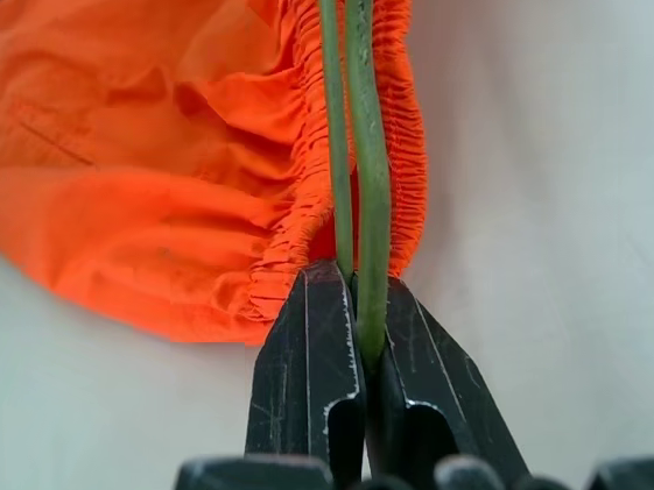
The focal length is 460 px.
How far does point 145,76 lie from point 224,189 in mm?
89

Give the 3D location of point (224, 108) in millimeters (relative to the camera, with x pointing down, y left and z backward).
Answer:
(-49, 37, -165)

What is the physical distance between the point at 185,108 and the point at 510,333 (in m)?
0.15

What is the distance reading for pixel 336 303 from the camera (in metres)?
0.07

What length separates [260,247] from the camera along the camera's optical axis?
13.1 cm

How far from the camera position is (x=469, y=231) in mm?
173

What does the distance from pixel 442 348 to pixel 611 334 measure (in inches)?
4.46

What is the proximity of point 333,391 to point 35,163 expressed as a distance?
0.20 m

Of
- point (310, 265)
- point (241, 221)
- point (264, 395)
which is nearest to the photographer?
point (264, 395)

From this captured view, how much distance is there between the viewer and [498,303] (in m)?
0.16

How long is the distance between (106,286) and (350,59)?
12.6cm

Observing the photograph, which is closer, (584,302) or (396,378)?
(396,378)

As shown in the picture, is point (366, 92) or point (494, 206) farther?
point (494, 206)

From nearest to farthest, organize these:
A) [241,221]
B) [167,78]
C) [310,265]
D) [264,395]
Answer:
[264,395], [310,265], [241,221], [167,78]

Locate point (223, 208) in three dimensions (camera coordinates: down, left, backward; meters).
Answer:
(-0.011, 0.032, -0.143)

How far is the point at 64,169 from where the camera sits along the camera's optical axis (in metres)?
0.19

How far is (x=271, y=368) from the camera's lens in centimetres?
6.4

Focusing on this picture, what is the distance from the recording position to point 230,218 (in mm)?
143

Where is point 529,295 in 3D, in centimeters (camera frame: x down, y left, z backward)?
(1.7, -6.9, -15.9)

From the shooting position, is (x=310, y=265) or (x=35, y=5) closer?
(x=310, y=265)

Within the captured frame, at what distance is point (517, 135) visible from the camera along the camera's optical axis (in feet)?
0.62

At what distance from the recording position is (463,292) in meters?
0.16
